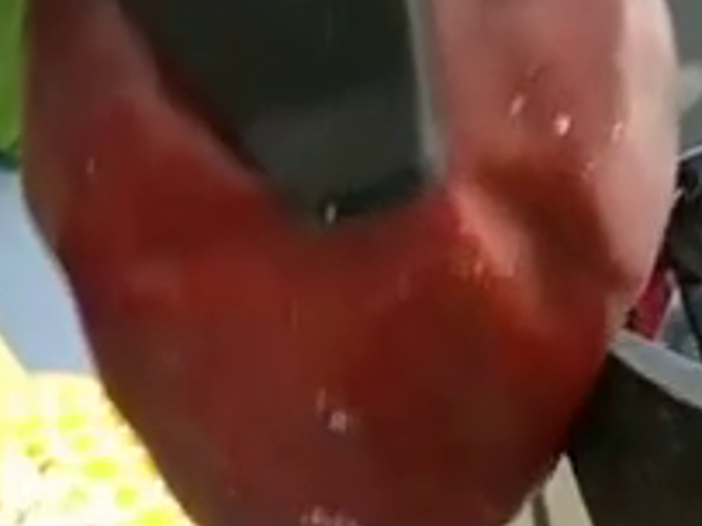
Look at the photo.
[request] How far is the surface at (309, 216) to the surface at (586, 434) (millimeters)?
[reply] 36 mm
[request] Distance, the surface at (250, 299) to the surface at (589, 413) (millimeters)?
[reply] 34 mm
[request] i need the depth for the surface at (250, 299)
[millimeters]
[reply] 94 mm
[request] What distance separates the surface at (74, 8) from the surface at (268, 434) (millimeters)?
[reply] 41 mm
[request] Let me know the depth of the surface at (589, 413). [millimeters]
[reply] 108 mm
[request] What's the depth to the surface at (74, 8) (millimeters)?
[reply] 90 mm
